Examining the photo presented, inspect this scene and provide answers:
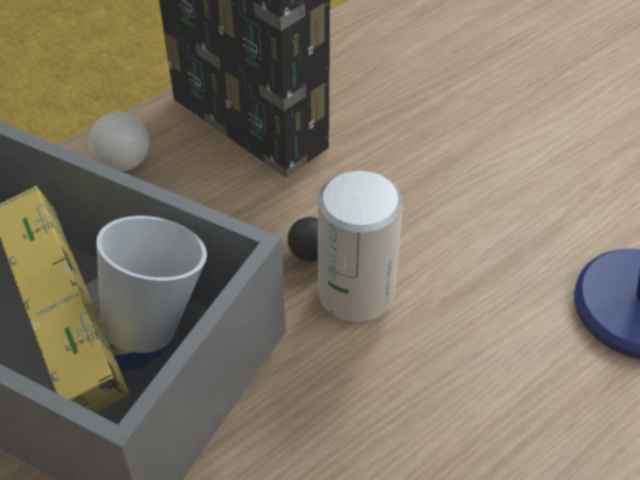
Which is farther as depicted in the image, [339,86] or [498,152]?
[339,86]

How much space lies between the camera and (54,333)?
0.702m

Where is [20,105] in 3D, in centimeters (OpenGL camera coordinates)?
(-62.1, 27.9, -199.1)

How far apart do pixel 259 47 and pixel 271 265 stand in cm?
22.0

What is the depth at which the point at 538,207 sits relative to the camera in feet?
2.969

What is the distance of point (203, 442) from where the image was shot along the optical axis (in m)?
0.730

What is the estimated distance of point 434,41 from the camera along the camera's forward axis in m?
1.074

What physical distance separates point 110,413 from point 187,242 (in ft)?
0.488

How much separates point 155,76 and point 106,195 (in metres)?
1.323

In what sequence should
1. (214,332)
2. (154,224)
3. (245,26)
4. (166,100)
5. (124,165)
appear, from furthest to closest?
(166,100), (124,165), (245,26), (154,224), (214,332)

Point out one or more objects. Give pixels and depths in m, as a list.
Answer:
- can (358, 245): 0.737 m

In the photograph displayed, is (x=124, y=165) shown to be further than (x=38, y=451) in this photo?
Yes

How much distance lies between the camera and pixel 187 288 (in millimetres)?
706

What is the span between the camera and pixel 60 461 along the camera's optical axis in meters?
0.685

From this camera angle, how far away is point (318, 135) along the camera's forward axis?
0.931 metres

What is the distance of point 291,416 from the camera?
29.75 inches

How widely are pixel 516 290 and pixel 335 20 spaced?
42.3 cm

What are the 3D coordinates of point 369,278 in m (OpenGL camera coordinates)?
(0.040, -0.031, -0.769)
